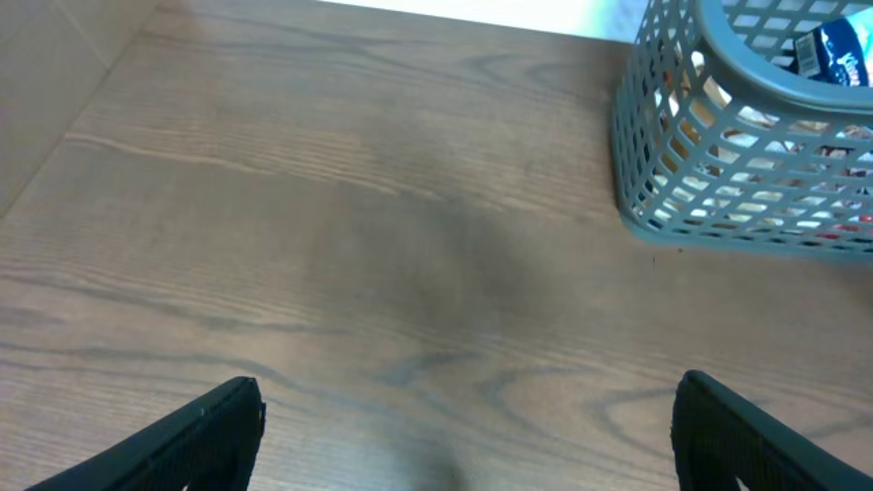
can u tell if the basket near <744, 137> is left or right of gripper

Right.

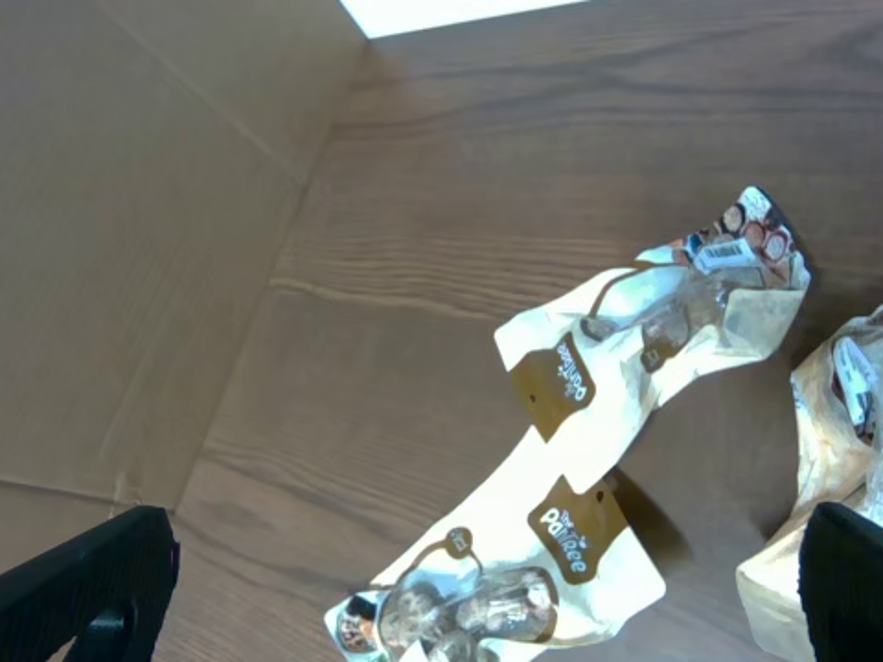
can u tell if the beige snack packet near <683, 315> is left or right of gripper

Right.

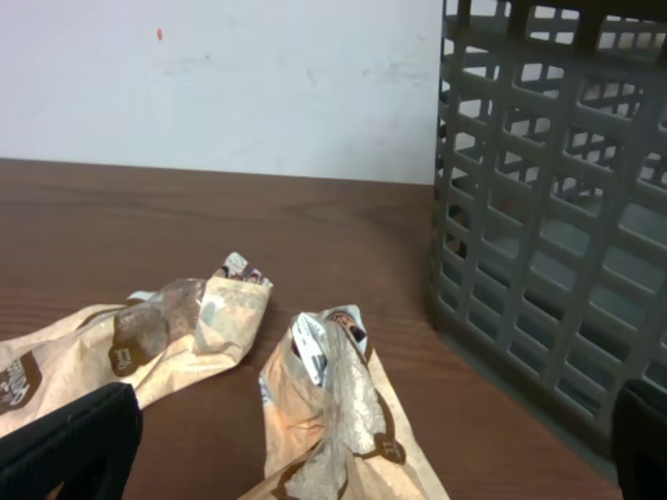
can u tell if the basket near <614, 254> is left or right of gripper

Right.

